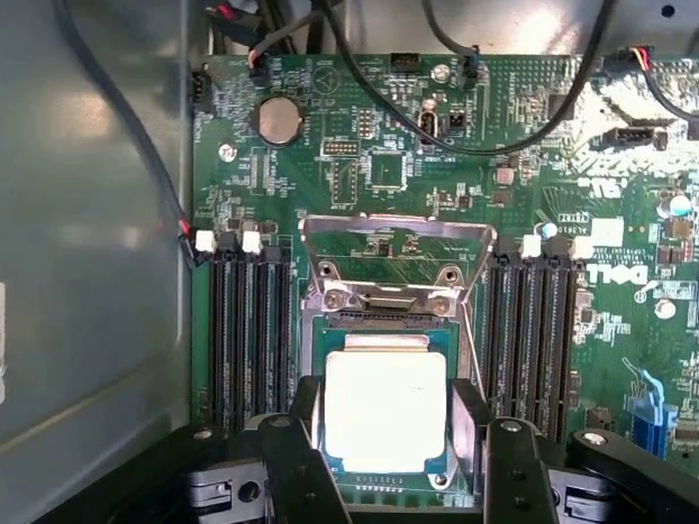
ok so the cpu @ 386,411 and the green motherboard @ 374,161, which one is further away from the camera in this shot the green motherboard
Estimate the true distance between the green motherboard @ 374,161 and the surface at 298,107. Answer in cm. 4.1cm
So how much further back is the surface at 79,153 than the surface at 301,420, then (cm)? 2.2cm
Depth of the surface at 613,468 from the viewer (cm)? 9.0cm
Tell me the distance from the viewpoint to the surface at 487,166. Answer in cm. 19.5cm
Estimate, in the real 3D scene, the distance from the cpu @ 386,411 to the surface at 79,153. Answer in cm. 12.4cm
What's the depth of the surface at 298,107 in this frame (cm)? 19.6cm
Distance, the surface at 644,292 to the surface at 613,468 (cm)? 13.0cm
